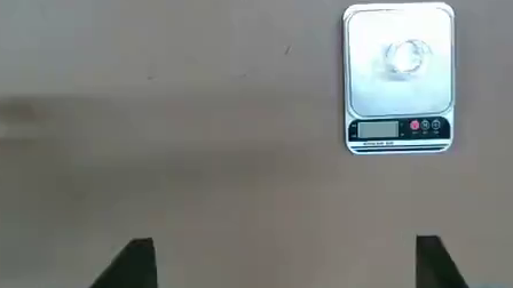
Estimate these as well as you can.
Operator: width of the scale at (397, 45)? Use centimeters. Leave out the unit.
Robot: 14.3
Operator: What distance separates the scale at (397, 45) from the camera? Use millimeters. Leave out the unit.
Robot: 577
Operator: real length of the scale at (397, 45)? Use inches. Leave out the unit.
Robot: 7.9
